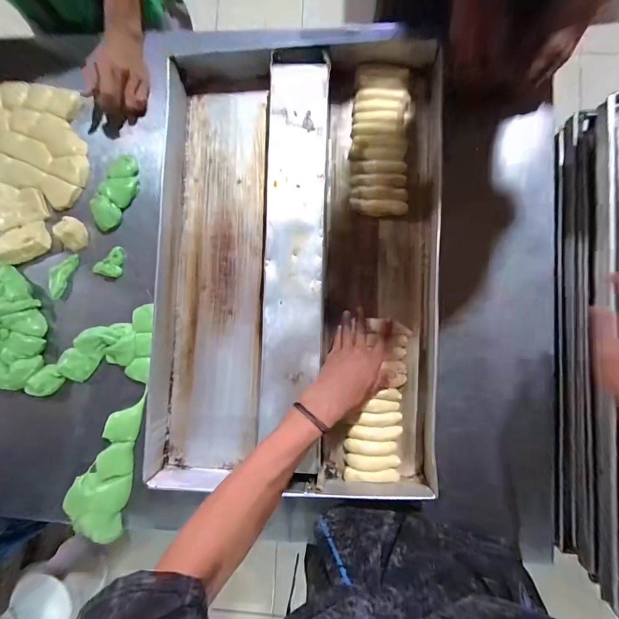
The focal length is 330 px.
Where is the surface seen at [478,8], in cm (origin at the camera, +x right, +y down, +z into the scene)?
(24.7, -44.0, 47.8)

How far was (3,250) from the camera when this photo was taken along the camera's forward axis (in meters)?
0.594

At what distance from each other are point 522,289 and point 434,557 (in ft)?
1.378

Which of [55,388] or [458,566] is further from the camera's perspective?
[55,388]

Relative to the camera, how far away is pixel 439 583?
0.387 m

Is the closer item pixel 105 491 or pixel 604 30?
pixel 105 491

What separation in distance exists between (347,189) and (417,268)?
0.182 m

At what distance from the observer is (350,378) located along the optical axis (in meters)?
0.430

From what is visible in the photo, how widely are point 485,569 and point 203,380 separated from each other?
49.1 centimetres

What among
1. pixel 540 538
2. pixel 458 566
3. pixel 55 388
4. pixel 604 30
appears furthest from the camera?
pixel 604 30

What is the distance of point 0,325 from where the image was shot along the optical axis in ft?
1.926

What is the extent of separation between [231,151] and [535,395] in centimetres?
66.2

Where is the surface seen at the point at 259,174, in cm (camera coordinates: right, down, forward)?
(-8.9, -24.0, 58.2)

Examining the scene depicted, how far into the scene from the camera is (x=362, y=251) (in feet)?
1.833

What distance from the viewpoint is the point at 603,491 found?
461 millimetres

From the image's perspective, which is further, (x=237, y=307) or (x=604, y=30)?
(x=604, y=30)

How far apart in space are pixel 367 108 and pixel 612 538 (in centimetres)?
71.1

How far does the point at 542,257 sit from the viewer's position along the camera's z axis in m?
0.535

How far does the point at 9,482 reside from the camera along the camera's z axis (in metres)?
0.659

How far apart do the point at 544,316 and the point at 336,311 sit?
33.9 cm

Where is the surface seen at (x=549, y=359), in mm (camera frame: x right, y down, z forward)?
(388, 81, 529)

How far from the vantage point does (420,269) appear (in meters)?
0.548

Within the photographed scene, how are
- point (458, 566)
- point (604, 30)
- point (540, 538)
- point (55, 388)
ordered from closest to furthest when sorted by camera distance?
point (458, 566)
point (540, 538)
point (55, 388)
point (604, 30)
